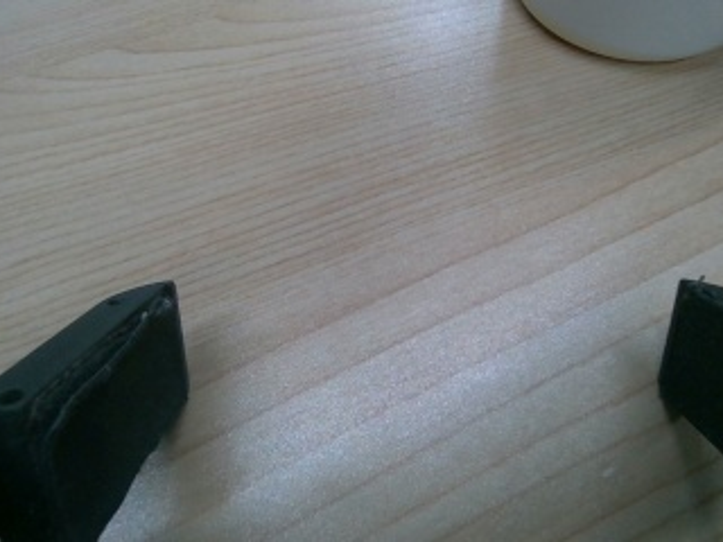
The surface at (x=545, y=89) and the surface at (x=649, y=242) are 2in apart.
Of the surface at (x=28, y=278) and the surface at (x=428, y=62), nearest the camera position is the surface at (x=28, y=278).
The surface at (x=340, y=409) lies at roughly 4in from the camera.
The camera depth at the surface at (x=545, y=89) is 5in.
The distance from the camera to the surface at (x=649, y=242) is 5in.
The range from the camera to the surface at (x=188, y=105) is 5in.
